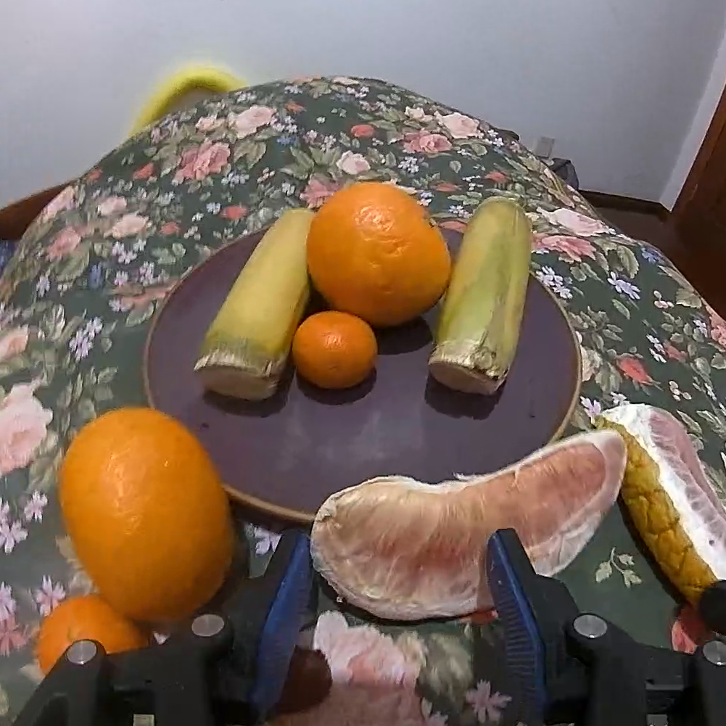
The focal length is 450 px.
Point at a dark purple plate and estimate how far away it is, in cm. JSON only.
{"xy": [374, 439], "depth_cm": 17.1}
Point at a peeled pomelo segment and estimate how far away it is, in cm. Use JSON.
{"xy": [461, 526], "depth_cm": 12.2}
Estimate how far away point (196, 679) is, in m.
0.058
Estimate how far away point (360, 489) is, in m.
0.119
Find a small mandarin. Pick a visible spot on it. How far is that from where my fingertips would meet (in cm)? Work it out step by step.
Where the fingertips would meet: at (402, 544), depth ~ 13.1 cm
Small mandarin: at (334, 349), depth ~ 16.7 cm
Forward = object depth - fingertip depth = 16.7 - 13.1 = 3.6 cm
Right of the fingertips ~ -2.6 cm
Down from the fingertips ~ -6.5 cm
Straight-line distance = sqrt(forward**2 + right**2 + down**2) = sqrt(3.6**2 + (-2.6)**2 + (-6.5)**2) = 7.9 cm
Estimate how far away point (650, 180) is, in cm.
172.4
